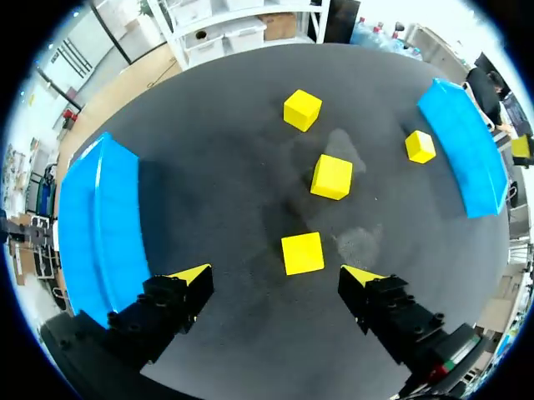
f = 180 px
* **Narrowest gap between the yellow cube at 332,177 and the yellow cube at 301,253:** 3.6 centimeters
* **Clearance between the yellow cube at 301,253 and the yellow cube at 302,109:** 10.6 centimeters
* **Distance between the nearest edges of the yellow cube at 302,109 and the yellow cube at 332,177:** 4.2 centimeters
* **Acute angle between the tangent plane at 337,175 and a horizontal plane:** 5 degrees
